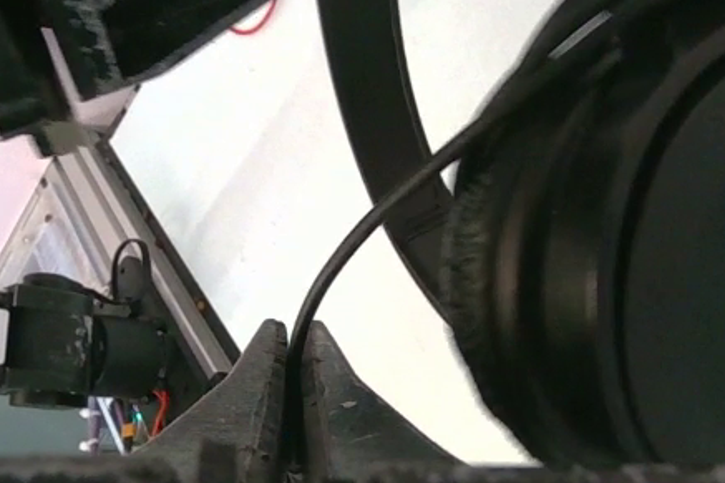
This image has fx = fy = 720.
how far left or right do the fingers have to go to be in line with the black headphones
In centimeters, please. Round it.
right: 7 cm

